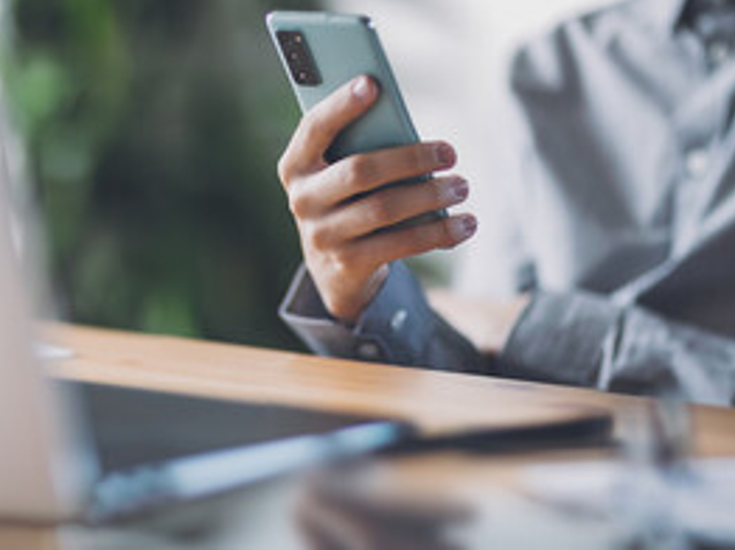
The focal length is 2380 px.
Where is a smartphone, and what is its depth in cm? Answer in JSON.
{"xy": [338, 65], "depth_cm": 116.2}
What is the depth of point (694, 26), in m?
1.486
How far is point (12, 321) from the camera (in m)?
0.877
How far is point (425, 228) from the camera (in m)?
1.224
